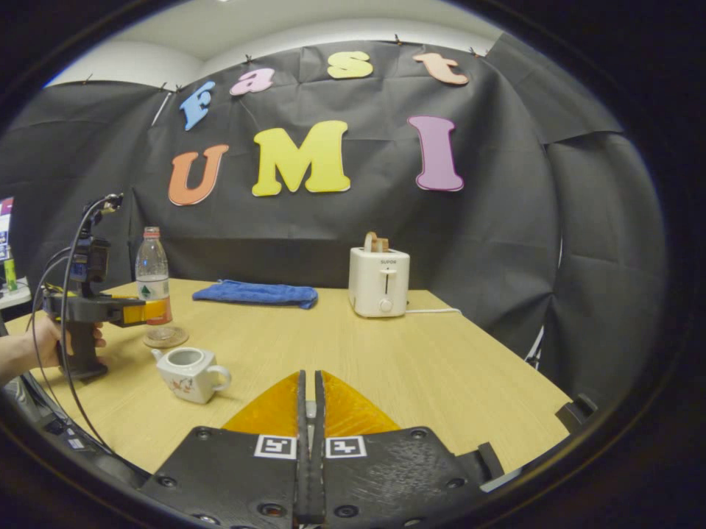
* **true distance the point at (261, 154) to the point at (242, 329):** 28.1 inches
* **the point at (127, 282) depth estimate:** 29.2 inches
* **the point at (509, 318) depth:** 25.9 inches
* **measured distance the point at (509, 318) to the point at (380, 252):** 21.1 inches
